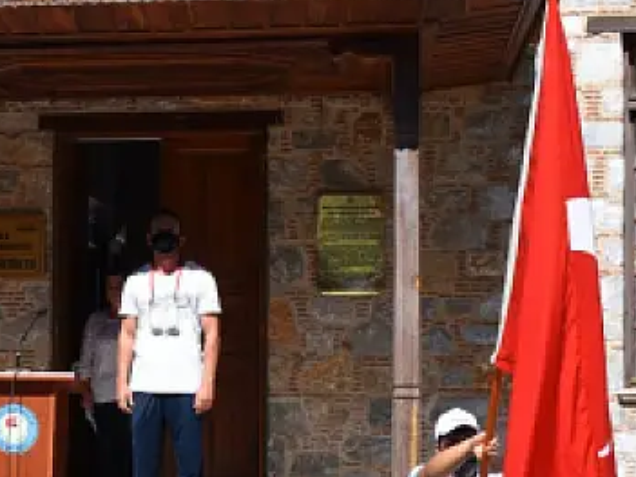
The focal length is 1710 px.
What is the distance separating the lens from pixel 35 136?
10.4 metres

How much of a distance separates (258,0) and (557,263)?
238cm

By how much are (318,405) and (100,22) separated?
2.96 metres

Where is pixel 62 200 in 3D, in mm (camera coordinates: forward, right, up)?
(10476, -1568, 241)

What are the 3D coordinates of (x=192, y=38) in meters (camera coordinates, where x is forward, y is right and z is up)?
(8.75, -0.64, 1.01)

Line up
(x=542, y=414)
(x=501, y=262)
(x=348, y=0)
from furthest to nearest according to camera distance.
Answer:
(x=501, y=262) > (x=348, y=0) > (x=542, y=414)

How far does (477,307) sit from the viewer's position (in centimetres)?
1008

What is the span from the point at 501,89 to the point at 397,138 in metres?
1.96

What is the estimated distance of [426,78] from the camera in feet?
32.5

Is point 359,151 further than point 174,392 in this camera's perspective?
Yes

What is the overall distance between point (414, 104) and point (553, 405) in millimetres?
2696

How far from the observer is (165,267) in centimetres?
880

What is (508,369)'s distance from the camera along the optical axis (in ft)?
20.5

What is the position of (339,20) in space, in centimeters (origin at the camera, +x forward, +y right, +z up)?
(843, 10, 105)

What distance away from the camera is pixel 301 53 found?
9.16 m

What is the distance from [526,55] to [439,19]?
1864mm

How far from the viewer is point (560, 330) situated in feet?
19.9

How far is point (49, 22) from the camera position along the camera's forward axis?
330 inches

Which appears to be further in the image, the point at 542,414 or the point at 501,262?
the point at 501,262

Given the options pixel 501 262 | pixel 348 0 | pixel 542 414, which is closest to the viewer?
pixel 542 414

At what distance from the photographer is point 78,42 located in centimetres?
873

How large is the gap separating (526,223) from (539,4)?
2.36 m
